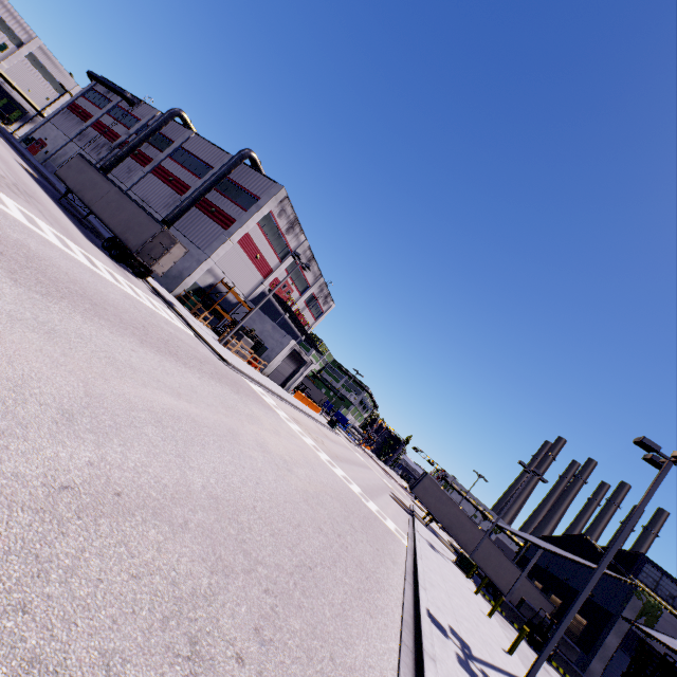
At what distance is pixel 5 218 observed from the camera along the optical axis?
1102 centimetres

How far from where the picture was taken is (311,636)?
16.4ft

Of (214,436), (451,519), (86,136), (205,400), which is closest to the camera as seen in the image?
(214,436)

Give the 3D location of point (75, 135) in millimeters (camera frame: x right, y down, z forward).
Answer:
(-34508, -26593, 44438)

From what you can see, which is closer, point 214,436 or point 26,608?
point 26,608

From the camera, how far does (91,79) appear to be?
49188 mm

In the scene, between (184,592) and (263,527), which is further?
(263,527)

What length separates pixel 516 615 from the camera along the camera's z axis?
2419 centimetres

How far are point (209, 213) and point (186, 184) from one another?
5.77m

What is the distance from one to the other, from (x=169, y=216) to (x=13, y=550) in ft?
115

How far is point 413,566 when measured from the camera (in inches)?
566

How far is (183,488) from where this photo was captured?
18.7ft

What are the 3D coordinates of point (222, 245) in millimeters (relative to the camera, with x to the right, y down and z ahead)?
(-10945, -8746, 31984)

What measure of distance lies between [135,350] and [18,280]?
3131mm

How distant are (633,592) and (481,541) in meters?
10.1

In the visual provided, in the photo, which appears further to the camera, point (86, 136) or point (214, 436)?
point (86, 136)

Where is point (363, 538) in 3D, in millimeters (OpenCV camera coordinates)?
(889, 7166, 12102)

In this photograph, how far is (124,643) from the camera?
9.50ft

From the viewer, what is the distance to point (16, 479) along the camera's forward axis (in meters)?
3.41

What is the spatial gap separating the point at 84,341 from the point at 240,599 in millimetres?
6394

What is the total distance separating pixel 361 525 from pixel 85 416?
11.6 metres

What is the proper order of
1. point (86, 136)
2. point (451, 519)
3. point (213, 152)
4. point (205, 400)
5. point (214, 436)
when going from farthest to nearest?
point (86, 136)
point (213, 152)
point (451, 519)
point (205, 400)
point (214, 436)

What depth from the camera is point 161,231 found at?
75.2 ft
